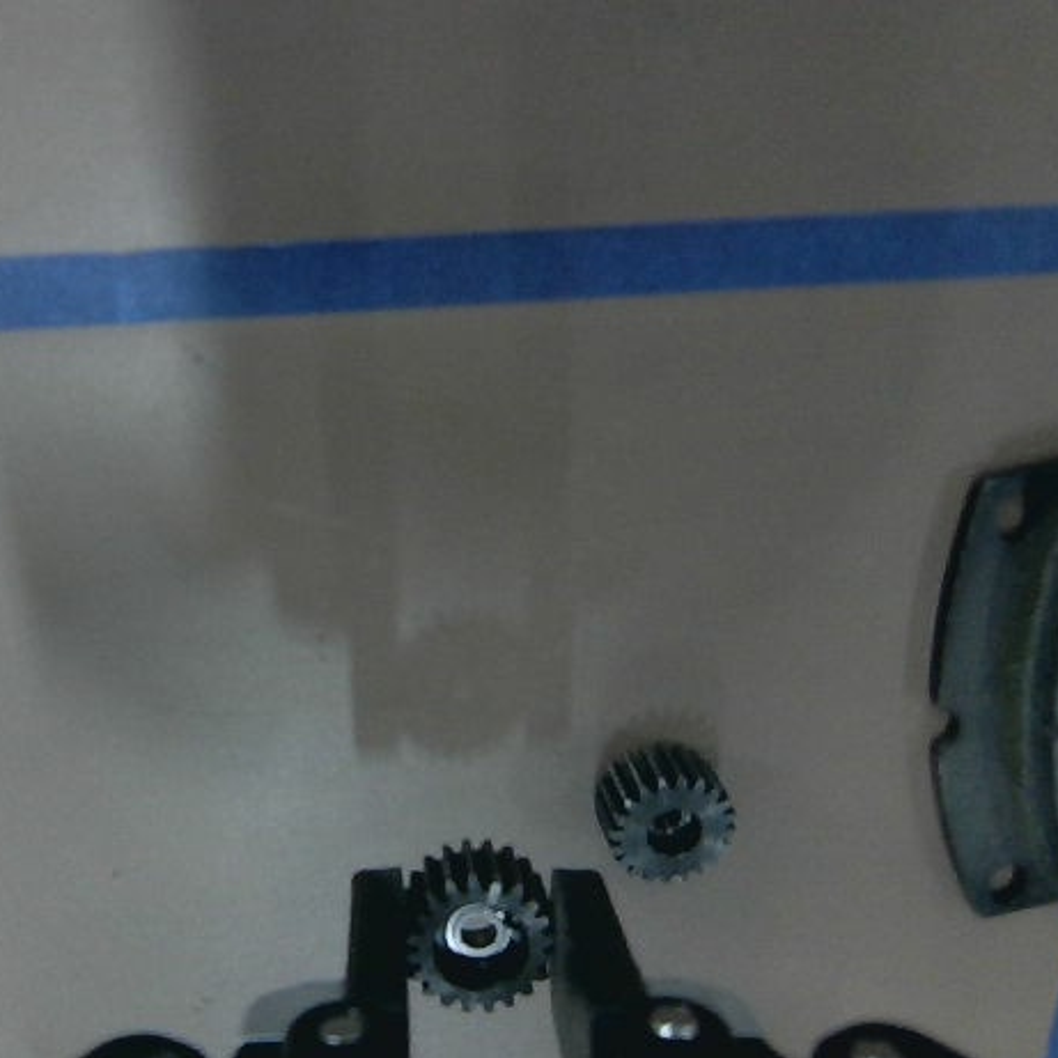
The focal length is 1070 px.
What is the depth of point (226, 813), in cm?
20.6
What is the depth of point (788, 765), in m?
0.211
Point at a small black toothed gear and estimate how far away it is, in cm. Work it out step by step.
Pixel: (476, 896)
Edge pixels: (480, 845), (480, 1006)
Apparent size = 1006 − 845 = 161 px
True size ≈ 2.3 cm
Depth = focal length × true size / apparent size = 1070 × 2.3 / 161 = 15.3 cm
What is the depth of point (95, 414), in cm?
17.0
